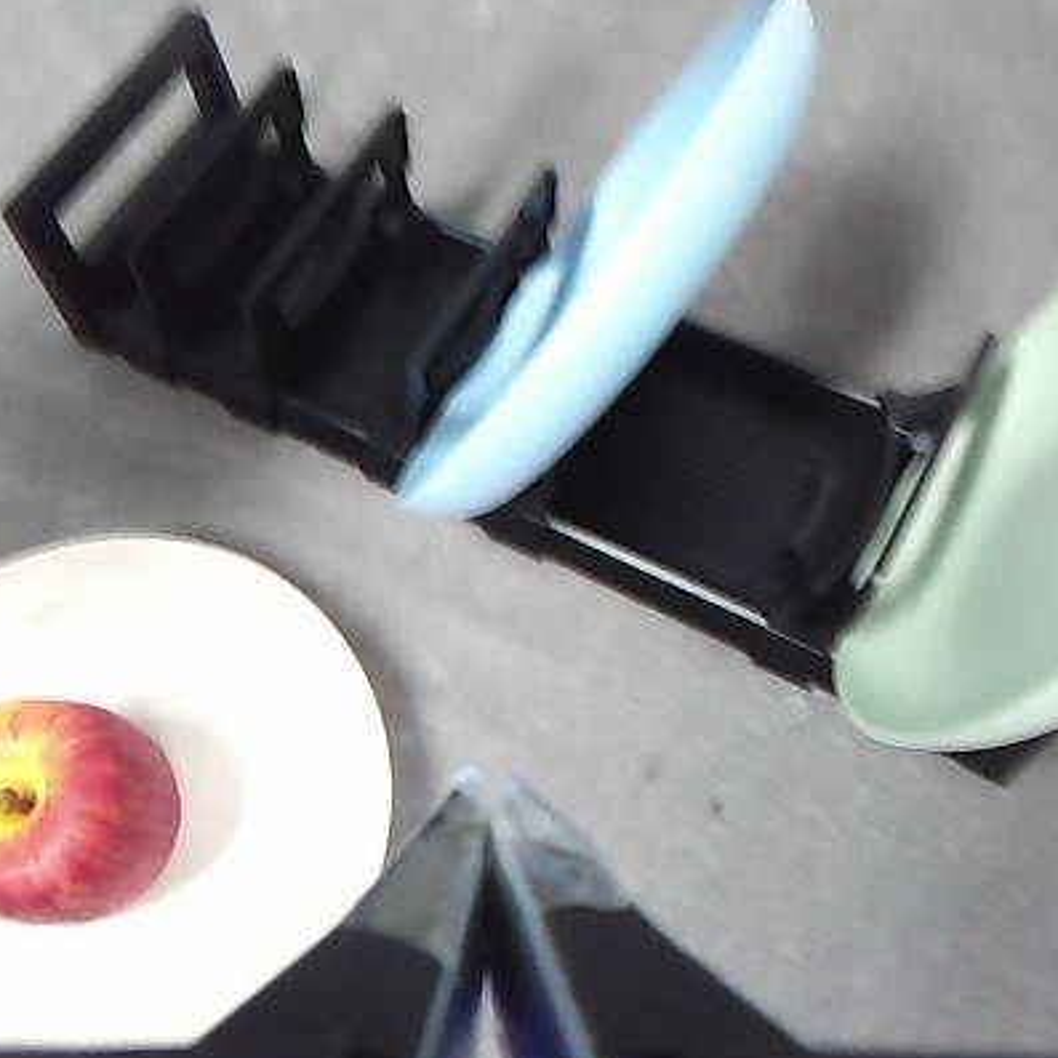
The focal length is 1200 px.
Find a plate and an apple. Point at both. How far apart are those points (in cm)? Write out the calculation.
Plate: at (169, 632), depth ≈ 44.4 cm
Apple: at (57, 792), depth ≈ 35.2 cm
Offset in the image plane ≈ 4.4 cm
Depth offset = 44.4 - 35.2 = 9.2 cm
Straight-line distance = sqrt(offset in the image plane^2 + depth offset^2) = sqrt(4.4^2 + 9.2^2) = 10.2 cm
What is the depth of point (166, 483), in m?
0.473
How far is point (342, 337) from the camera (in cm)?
48.3
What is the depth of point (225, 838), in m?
0.408
